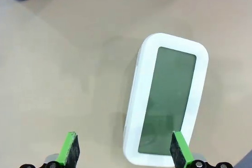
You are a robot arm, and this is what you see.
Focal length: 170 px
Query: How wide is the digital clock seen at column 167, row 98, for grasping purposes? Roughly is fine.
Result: 7 cm, roughly.
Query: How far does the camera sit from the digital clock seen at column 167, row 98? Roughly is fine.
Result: I'd estimate 16 cm.
